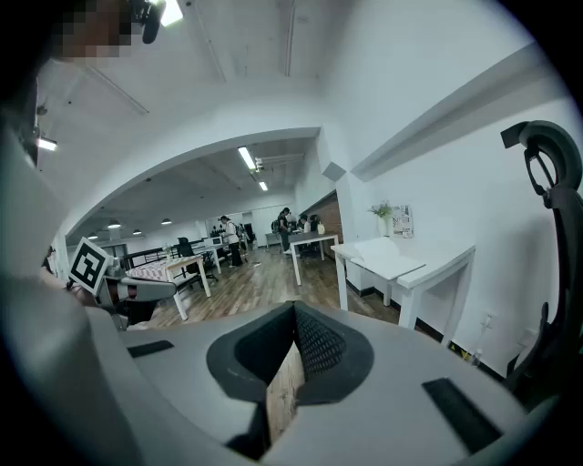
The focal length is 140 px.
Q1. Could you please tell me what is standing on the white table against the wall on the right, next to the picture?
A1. A vase with a plant

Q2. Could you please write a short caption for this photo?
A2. A wide fisheye view of a white-walled office with wooden floors, tables and a few people in the background.

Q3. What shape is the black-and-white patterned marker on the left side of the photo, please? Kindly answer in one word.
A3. Square

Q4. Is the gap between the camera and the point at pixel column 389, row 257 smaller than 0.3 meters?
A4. No

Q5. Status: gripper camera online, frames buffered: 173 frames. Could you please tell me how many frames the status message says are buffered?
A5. 173 frames

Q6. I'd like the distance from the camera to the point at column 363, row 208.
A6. About 1.41 meters

